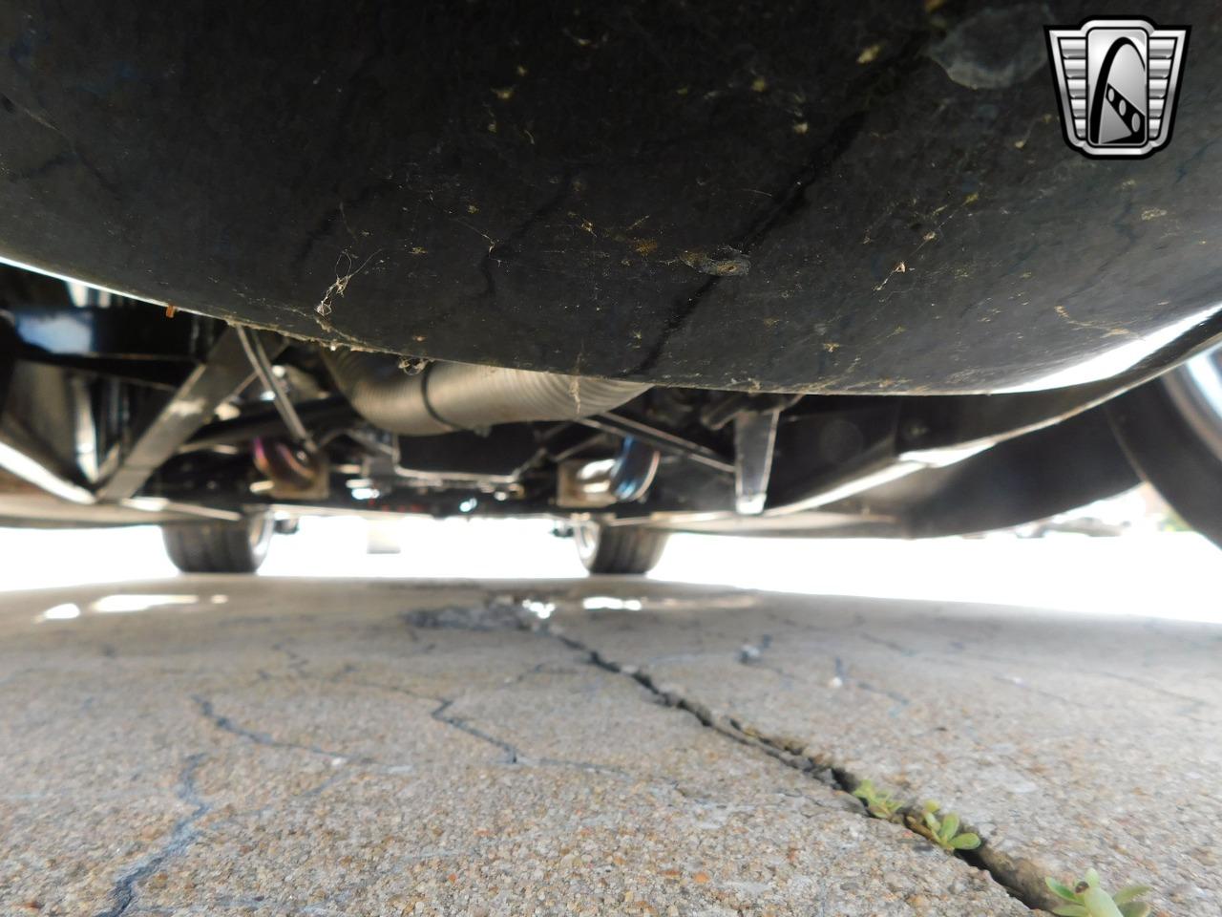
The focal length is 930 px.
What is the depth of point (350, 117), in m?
0.67
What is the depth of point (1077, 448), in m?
1.85
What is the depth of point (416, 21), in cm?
62.2
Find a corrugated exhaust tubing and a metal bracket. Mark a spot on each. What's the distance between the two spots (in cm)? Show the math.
Corrugated exhaust tubing: at (467, 394), depth ≈ 122.5 cm
Metal bracket: at (182, 415), depth ≈ 149.5 cm
Offset across the image ≈ 49.8 cm
Depth offset = 149.5 − 122.5 = 27.0 cm
Distance = √(offset across the image² + depth offset²) = √(49.8² + 27.0²) = 56.6 cm
